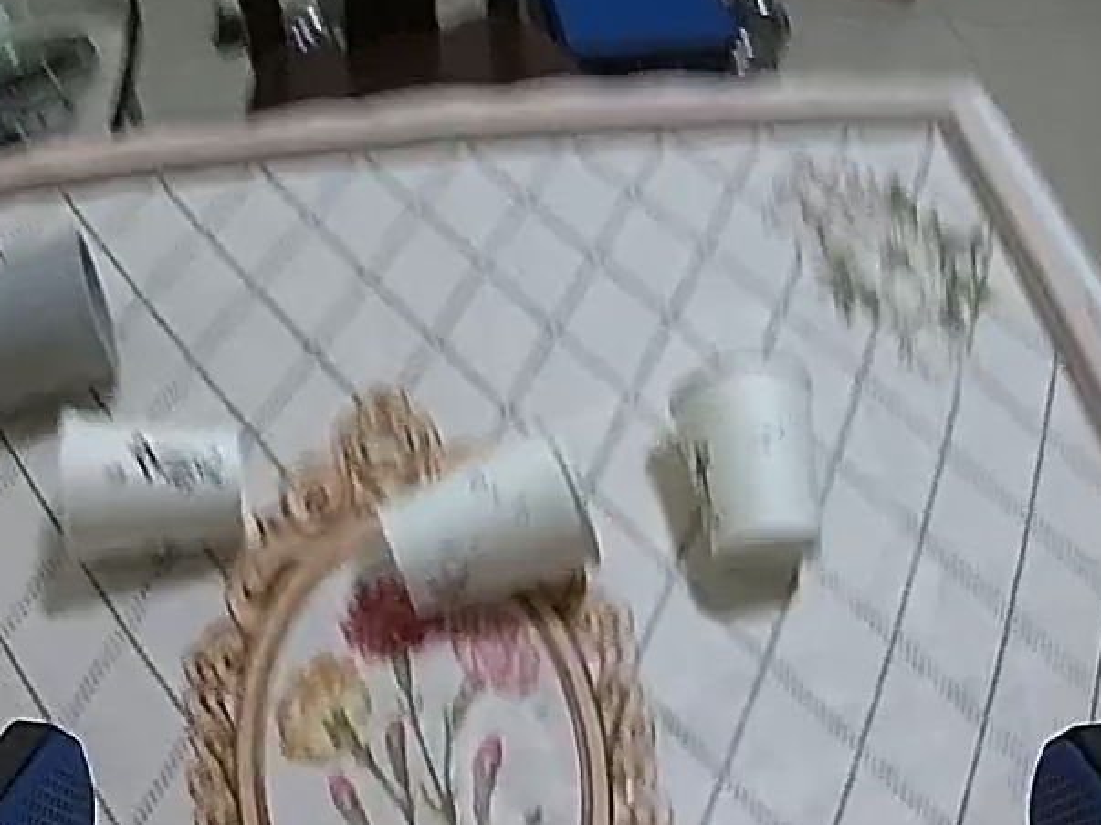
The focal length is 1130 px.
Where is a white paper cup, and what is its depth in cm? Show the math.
Position in the image: (747, 409)
Opposite edges: (735, 354), (755, 561)
Span in pixels = sqrt((755 - 735)^2 + (561 - 354)^2) = 208 px
Actual span ≈ 10.2 cm
Distance = focal length * actual span / span in pixels = 1130 * 10.2 / 208 = 55.4 cm
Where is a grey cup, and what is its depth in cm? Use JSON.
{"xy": [17, 334], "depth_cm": 54.5}
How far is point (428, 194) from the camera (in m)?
0.709
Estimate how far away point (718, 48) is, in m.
1.761
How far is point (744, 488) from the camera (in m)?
0.532
